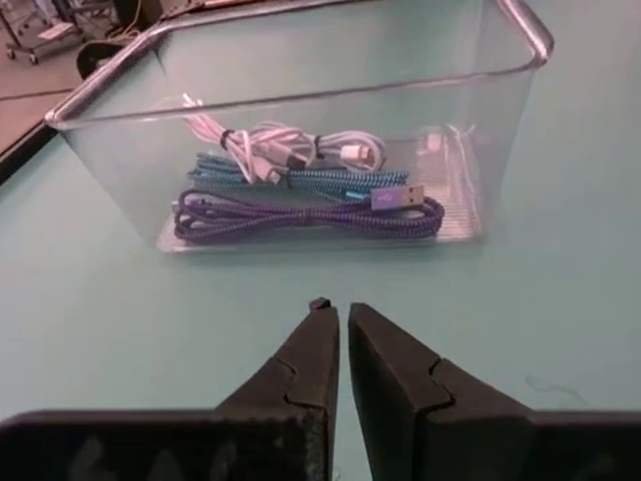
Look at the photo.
Query: How far is the point at (417, 389) located from the point at (395, 131)?
A. 47 mm
B. 88 mm
C. 164 mm
Result: C
Query: Which lies at a shorter distance from the camera: the point at (395, 131) or the point at (219, 214)?
A. the point at (395, 131)
B. the point at (219, 214)
Result: A
Query: camera to the point at (277, 118) distance pls
A. 104 mm
B. 25 mm
C. 210 mm
D. 51 mm
Result: C
Query: So which is further, the point at (354, 230) or the point at (417, 389)?
A. the point at (417, 389)
B. the point at (354, 230)
Result: B
Query: So how far away from us is the point at (180, 155) in this picture?
A. 231 mm
B. 124 mm
Result: A
Query: How far is the point at (529, 345) from where the picture was taken?
A. 392 mm
B. 44 mm
C. 189 mm
D. 91 mm
Result: C
Query: What's the as-the-crow-flies distance from the point at (277, 118) to the point at (354, 230)?
A. 80 mm
B. 11 mm
C. 21 mm
D. 41 mm
Result: A
